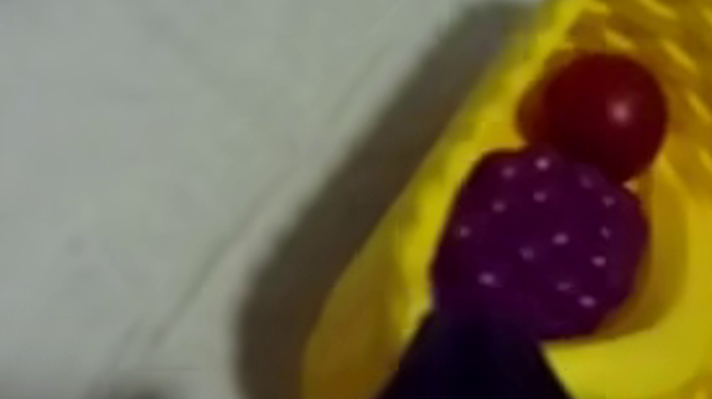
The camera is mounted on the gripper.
Prompt: How far does the small red fruit at (594, 112) lie from the point of view of this shot in metres? Number only.
Response: 0.334

Prompt: From where the camera stands, is the banana at (651, 356) or the spot at pixel (679, 213) closer?
Response: banana at (651, 356)

Prompt: Is it more than 0.2 meters from the camera to the spot at pixel (617, 169)? Answer yes or no.
Response: yes

Prompt: What's the camera depth reading for the spot at pixel (47, 125) in metres? Number only.
Response: 0.278

Prompt: How far is the spot at pixel (154, 99) from where the picture was taken in metres? Number only.
Response: 0.297

Prompt: Depth order question: does the spot at pixel (265, 371) come after the spot at pixel (361, 84) going away from the camera? Answer yes or no.
Response: no

